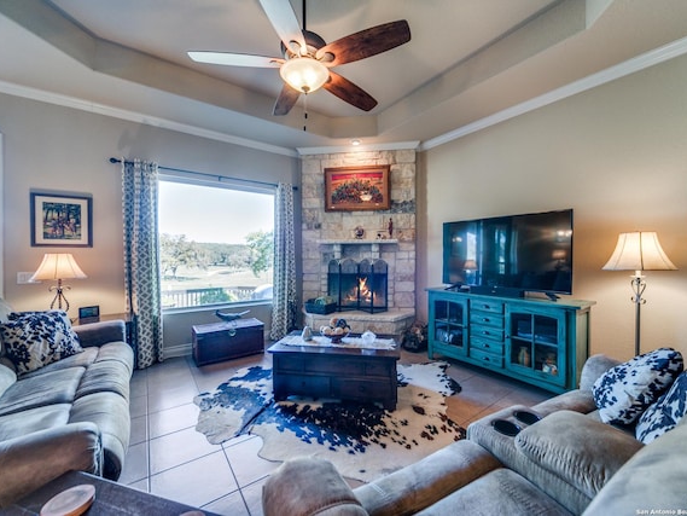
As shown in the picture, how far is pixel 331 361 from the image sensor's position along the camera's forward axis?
2544 mm

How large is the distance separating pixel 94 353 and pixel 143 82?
256cm

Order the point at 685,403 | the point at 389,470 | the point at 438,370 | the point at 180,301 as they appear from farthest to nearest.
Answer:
the point at 180,301 > the point at 438,370 > the point at 389,470 > the point at 685,403

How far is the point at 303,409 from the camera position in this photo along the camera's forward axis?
8.19ft

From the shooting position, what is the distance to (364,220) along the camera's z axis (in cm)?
460

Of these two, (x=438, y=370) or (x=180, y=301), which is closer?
(x=438, y=370)

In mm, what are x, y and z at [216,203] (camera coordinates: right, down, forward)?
(-1810, -782, 4330)

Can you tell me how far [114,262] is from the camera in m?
3.54

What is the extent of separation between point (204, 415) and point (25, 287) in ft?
7.86

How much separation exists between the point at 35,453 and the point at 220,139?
3.90m

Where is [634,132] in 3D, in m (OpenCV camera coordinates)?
(2.54, -1.09, 2.48)

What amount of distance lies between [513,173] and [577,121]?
28.7 inches

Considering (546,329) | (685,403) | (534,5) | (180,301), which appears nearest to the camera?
(685,403)

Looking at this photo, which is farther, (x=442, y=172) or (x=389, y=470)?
(x=442, y=172)

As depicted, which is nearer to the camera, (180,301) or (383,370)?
(383,370)

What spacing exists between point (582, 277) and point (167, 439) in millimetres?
3808

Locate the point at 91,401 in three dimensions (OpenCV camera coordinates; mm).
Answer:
(-1477, 845, 1797)

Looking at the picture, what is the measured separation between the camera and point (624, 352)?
2.56 m

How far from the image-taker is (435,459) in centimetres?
121

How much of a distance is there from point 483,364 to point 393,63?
130 inches

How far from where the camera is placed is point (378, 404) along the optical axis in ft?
8.43

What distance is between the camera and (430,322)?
12.1 feet

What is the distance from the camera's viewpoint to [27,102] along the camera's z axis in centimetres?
310
